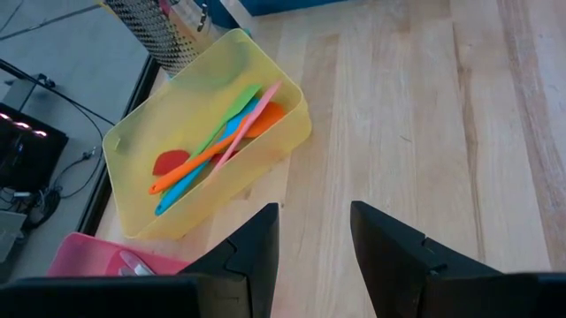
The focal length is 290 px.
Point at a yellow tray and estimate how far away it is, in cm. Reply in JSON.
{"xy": [173, 120], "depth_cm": 43.8}
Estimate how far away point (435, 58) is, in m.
0.334
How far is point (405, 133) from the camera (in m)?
0.310
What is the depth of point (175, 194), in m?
0.360
